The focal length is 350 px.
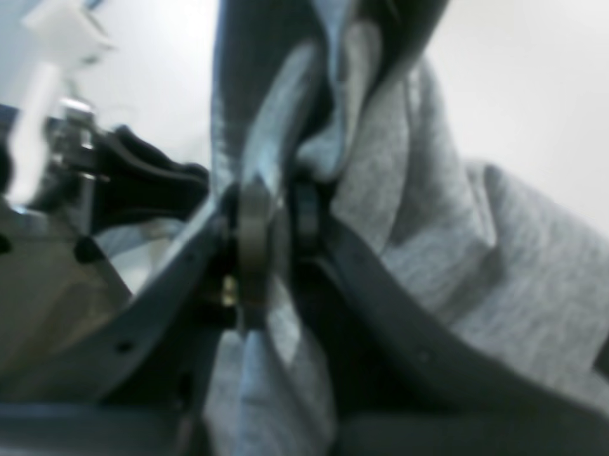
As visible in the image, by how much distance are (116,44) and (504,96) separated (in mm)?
348

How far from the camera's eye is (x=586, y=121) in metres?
0.188

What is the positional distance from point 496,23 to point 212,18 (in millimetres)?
222

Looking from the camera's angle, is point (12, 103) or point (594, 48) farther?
point (12, 103)

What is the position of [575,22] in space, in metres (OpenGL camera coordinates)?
(0.148, 0.113, -0.204)

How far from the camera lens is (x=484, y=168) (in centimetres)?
19.6

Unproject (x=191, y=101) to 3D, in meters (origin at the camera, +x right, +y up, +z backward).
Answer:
(-0.094, 0.105, -0.280)

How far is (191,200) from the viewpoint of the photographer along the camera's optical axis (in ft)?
0.724

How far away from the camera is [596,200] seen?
17.7cm

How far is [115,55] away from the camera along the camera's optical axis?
0.330 metres

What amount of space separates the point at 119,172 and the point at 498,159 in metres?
0.207

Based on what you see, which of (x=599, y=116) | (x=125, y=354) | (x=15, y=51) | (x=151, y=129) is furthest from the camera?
(x=15, y=51)

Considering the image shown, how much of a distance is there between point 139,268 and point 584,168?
10.68 inches

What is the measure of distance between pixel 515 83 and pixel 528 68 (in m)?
0.011

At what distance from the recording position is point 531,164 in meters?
0.190

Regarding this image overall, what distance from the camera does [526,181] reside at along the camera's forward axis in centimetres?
18.8

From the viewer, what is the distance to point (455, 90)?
0.214 metres

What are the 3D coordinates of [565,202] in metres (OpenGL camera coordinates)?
(0.126, 0.012, -0.181)

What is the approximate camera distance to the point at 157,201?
207 millimetres

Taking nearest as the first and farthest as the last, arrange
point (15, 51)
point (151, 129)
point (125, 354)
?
point (125, 354)
point (151, 129)
point (15, 51)

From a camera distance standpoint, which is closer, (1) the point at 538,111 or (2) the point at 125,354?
(2) the point at 125,354

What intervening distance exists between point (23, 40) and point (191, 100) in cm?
31.5

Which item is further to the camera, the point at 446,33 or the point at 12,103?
the point at 12,103
